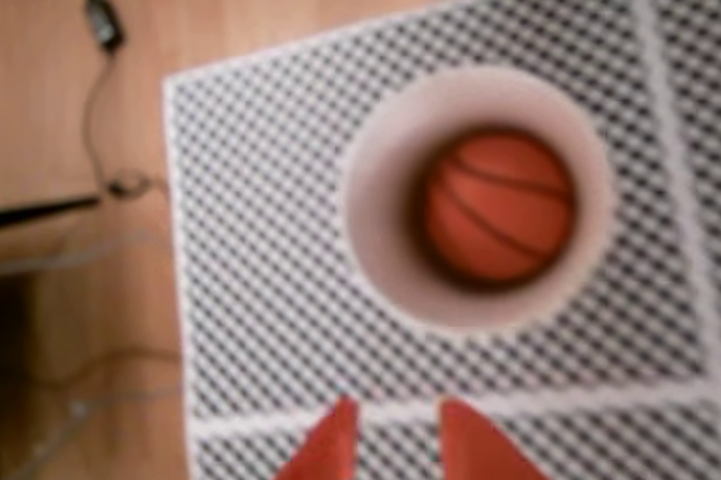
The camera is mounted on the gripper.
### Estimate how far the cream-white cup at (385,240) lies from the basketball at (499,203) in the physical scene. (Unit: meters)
roughly 0.048 m

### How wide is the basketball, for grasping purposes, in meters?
0.069 m, roughly.

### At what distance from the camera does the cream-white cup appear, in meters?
It's 0.195 m away.

